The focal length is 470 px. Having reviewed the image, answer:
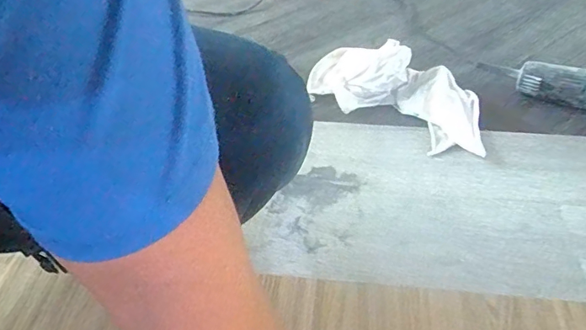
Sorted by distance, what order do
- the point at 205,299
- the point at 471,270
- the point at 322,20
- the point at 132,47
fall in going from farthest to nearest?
the point at 322,20, the point at 471,270, the point at 205,299, the point at 132,47

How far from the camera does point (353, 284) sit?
1.872ft

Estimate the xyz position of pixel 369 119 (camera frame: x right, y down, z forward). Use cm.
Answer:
(12.9, -7.7, 79.8)

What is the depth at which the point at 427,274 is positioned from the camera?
581 mm

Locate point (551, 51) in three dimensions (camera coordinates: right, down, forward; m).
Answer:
(0.510, -0.224, 0.934)

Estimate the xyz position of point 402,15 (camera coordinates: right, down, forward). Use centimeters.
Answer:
(25.4, -34.9, 110.3)

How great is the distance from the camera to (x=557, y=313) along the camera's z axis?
0.54 m

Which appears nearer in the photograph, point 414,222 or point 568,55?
point 414,222

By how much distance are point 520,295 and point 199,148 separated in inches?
19.34

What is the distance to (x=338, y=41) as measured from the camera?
1.00m

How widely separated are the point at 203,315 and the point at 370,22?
937mm

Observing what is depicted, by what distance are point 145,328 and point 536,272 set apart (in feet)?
1.67

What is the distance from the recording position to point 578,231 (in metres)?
0.62

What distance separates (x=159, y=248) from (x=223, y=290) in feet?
0.12

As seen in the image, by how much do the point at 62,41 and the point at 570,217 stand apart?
66.8 cm

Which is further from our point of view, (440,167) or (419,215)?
(440,167)

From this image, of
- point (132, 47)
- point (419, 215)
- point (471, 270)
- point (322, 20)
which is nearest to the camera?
point (132, 47)

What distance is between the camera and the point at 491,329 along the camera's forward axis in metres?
0.53

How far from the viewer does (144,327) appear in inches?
9.05

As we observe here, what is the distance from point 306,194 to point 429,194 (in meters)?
0.18

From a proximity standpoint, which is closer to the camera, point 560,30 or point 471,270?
point 471,270

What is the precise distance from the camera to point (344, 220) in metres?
0.65

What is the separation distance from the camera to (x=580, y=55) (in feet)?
3.12
